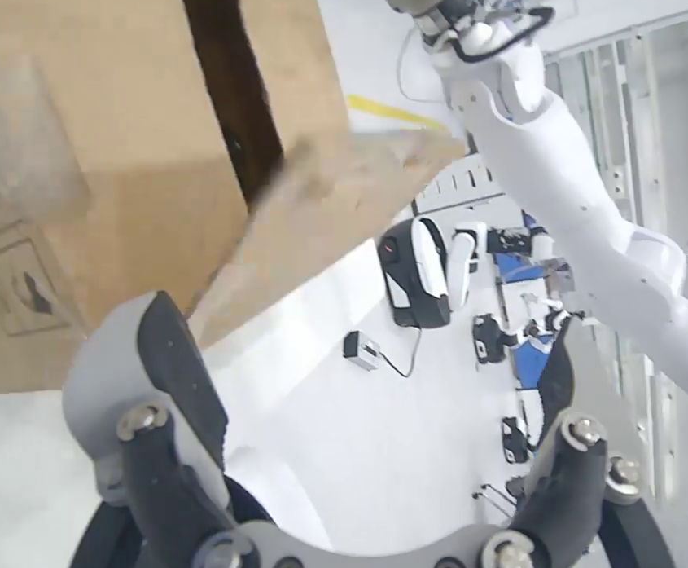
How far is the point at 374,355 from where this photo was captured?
2029 mm

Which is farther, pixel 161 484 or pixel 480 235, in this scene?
pixel 480 235

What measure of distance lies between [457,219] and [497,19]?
9.400 feet

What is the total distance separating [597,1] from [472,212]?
5137 mm

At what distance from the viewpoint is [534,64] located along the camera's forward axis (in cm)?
40.1

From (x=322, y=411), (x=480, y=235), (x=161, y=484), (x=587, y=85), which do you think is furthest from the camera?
(x=587, y=85)

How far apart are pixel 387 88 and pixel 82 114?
3513 mm

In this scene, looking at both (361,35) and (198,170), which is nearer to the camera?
(198,170)

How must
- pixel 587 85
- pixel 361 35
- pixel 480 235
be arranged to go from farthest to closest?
pixel 587 85 > pixel 361 35 > pixel 480 235

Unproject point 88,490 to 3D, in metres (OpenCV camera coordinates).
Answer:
(-0.178, 0.143, 0.265)

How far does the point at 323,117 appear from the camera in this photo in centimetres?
35.1

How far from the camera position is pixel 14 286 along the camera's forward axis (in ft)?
0.523

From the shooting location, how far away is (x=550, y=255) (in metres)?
2.028

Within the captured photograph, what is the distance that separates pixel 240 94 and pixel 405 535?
252.3 centimetres

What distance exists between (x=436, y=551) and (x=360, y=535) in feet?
6.976

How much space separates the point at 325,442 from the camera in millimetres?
1674

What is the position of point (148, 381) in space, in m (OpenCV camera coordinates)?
(-0.039, 0.020, 0.079)

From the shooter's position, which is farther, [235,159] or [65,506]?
[235,159]

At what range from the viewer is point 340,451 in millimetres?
1762

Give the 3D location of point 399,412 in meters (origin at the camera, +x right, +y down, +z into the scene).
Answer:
(0.351, 0.812, 2.400)

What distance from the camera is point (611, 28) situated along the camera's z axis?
18.024 feet

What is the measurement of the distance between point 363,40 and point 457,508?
12.467 feet

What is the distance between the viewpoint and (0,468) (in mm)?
226
